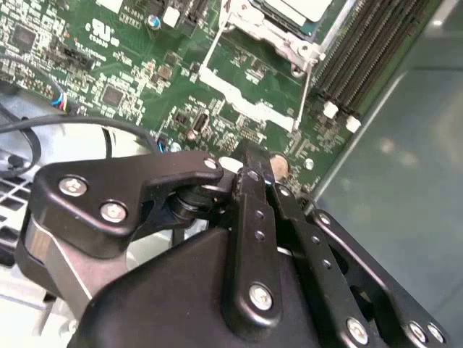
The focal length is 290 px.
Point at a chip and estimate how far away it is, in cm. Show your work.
Position in the image: (23, 39)
Endpoints: (19, 48), (26, 28)
Size in pixels = √((26 - 19)² + (48 - 28)²) = 21 px
Actual size ≈ 1.3 cm
Depth = focal length · actual size / size in pixels = 290 · 1.3 / 21 = 18.0 cm
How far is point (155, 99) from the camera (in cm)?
19.3
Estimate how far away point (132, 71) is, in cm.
18.5
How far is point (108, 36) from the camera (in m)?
0.176
